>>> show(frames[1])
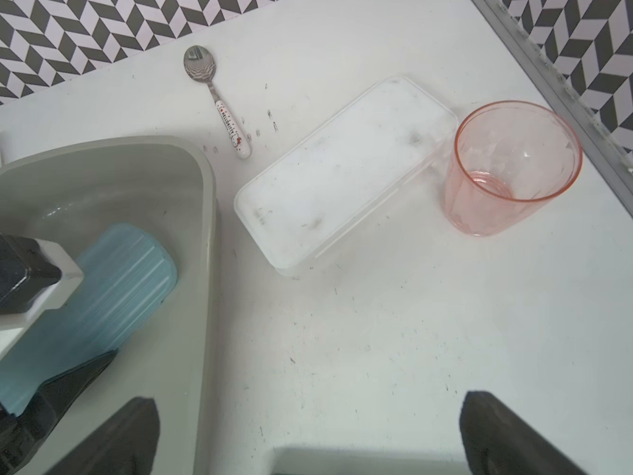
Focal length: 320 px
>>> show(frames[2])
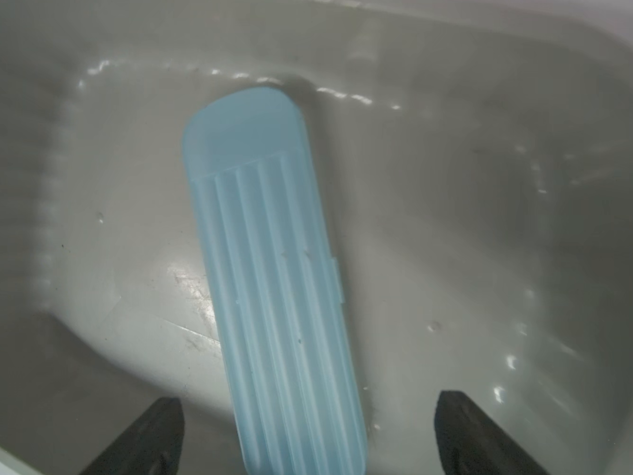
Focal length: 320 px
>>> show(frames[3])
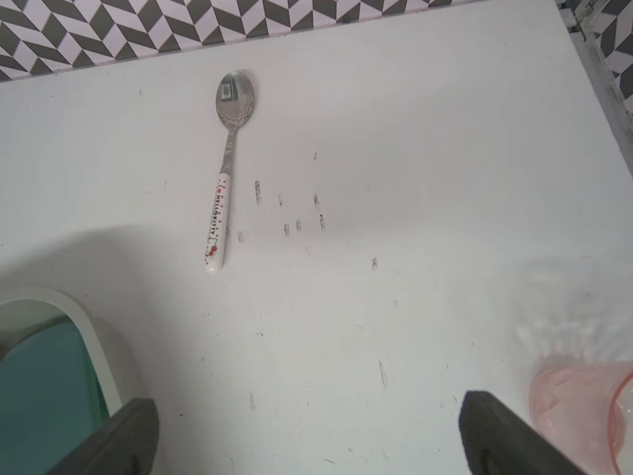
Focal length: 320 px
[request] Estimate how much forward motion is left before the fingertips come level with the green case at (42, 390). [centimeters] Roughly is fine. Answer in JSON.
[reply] {"estimate_cm": 7}
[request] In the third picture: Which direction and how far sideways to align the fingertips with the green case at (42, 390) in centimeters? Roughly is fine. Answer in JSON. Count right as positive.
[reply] {"right_cm": -16}
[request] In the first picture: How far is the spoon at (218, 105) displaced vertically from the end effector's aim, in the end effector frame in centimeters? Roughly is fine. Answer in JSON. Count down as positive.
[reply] {"down_cm": -4}
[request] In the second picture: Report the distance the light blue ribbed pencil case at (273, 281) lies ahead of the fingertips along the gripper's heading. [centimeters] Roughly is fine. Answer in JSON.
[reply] {"estimate_cm": 7}
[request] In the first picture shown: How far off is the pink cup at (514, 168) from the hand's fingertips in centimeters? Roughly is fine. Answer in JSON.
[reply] {"estimate_cm": 27}
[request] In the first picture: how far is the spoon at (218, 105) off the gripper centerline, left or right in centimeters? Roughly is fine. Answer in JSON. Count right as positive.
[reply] {"right_cm": -8}
